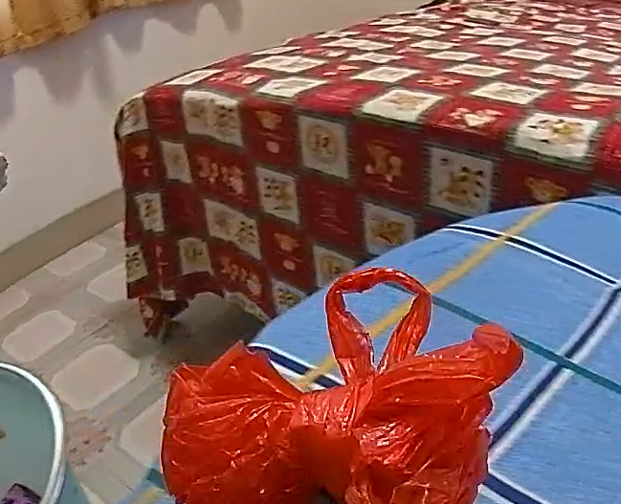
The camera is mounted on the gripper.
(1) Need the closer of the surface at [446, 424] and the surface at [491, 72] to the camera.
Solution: the surface at [446, 424]
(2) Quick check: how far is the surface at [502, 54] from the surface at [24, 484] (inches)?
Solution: about 36.5 inches
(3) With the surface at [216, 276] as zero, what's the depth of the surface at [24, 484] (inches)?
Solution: about -29.2 inches
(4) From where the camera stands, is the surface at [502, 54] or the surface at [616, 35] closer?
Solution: the surface at [502, 54]
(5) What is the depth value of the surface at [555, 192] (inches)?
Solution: about 22.4 inches
